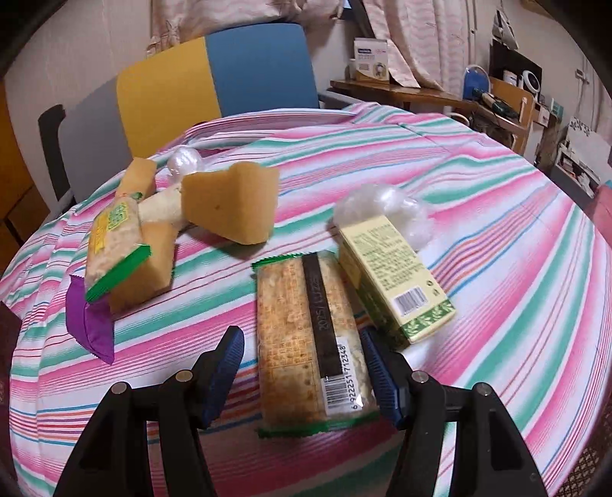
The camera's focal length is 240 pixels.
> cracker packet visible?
Yes
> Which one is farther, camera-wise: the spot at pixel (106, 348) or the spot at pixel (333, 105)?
spot at pixel (333, 105)
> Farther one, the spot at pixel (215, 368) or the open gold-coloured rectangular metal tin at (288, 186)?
Open gold-coloured rectangular metal tin not visible
